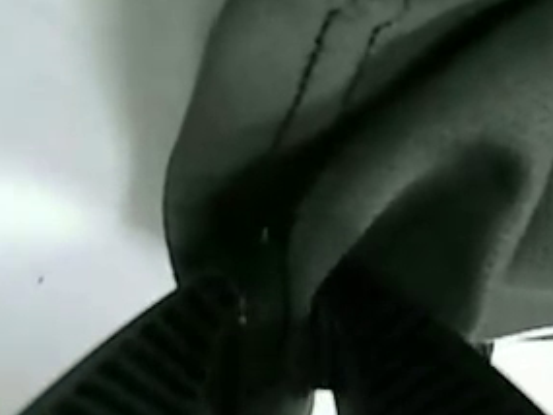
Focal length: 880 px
Give me the depth of the black shirt at (532, 72). -> Approximately 11.1 cm.
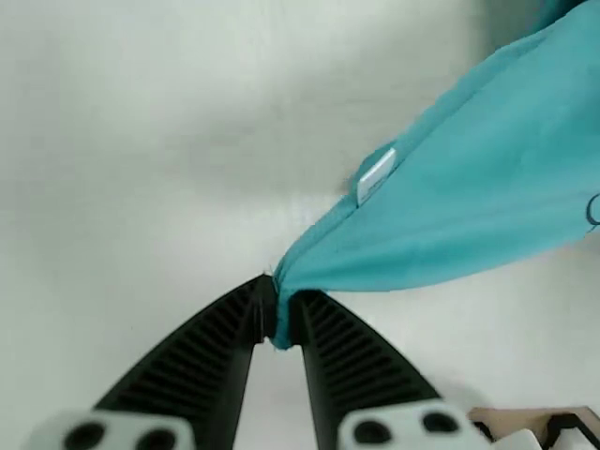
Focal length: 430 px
Give me the depth of the white table at (142, 141). -> Approximately 25.6 cm.
